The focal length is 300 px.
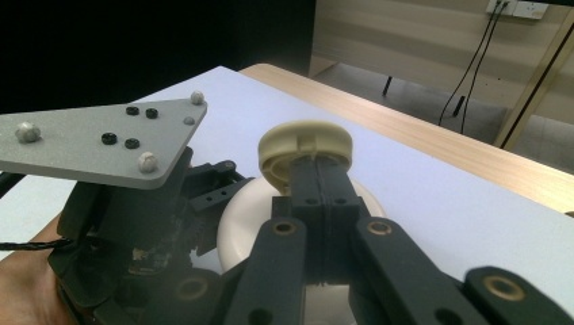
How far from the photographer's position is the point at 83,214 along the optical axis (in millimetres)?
101

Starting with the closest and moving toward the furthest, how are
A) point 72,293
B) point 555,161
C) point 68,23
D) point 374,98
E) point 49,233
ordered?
point 72,293 → point 49,233 → point 68,23 → point 555,161 → point 374,98

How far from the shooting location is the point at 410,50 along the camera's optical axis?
1.319 metres

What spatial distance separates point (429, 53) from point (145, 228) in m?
1.439

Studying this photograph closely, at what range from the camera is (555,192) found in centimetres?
31.8

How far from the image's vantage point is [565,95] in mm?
1075

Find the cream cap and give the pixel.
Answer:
(305, 138)

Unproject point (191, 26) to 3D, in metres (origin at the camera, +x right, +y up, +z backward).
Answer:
(-0.268, 0.383, -0.826)

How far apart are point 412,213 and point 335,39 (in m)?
1.440

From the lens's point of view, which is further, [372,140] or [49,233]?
[372,140]

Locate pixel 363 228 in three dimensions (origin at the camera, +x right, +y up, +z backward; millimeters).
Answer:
(18, -16, -69)

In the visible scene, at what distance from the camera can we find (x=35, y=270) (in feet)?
0.419

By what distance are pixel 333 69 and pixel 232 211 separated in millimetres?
1911

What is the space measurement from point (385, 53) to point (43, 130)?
4.951 feet

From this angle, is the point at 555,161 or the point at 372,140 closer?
the point at 372,140

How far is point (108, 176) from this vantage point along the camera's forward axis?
8.3 centimetres

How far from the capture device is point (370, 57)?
1.463m

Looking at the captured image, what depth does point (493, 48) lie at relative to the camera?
1129mm
